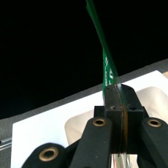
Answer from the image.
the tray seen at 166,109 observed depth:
14 inches
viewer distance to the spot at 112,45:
42 inches
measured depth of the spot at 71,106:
20 inches
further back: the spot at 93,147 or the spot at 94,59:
the spot at 94,59
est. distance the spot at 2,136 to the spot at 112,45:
45 inches
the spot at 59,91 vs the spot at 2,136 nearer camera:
the spot at 59,91
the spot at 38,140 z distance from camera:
17 inches
